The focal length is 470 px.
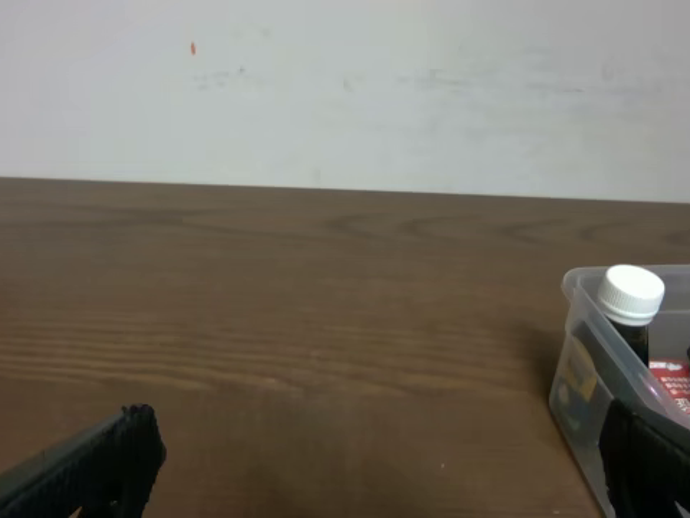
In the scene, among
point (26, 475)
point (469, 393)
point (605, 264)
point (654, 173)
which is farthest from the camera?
point (654, 173)

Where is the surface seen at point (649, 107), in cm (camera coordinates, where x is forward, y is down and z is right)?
(54.5, -18.5, 37.1)

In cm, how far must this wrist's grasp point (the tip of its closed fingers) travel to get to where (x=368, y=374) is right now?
24.7

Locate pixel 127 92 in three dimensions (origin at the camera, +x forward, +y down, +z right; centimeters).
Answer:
(56.7, -19.7, -25.8)

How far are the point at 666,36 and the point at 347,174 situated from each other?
0.402 m

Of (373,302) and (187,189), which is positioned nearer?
(373,302)

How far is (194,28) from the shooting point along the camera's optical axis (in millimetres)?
525

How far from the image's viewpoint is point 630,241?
1.688ft

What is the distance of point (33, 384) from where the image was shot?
1.071 ft

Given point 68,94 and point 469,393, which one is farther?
point 68,94

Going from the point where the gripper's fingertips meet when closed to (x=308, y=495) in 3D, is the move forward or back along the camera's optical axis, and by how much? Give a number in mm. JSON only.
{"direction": "forward", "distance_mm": 163}

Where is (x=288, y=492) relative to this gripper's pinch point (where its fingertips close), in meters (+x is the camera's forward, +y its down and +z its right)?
(0.165, 0.096, -0.036)

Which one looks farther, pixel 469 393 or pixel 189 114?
pixel 189 114

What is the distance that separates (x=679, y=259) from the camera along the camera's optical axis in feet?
1.579

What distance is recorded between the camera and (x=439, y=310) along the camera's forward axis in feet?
1.322

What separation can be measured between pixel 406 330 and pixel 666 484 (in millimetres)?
305

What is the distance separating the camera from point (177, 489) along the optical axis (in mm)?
262

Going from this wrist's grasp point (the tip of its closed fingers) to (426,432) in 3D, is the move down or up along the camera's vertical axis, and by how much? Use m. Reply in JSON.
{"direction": "down", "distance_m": 0.076}

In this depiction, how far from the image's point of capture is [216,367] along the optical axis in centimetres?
34.2

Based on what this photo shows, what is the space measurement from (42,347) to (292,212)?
0.944ft

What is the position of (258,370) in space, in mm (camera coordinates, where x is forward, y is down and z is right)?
(339, 80, -62)

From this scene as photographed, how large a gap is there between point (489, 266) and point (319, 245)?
17.5cm

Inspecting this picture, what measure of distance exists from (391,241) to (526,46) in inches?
10.68

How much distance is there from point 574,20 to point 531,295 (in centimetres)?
32.0

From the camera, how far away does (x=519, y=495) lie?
0.257 meters

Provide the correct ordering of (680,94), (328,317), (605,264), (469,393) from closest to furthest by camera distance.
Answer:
(469,393) → (328,317) → (605,264) → (680,94)

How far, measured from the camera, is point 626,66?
524mm
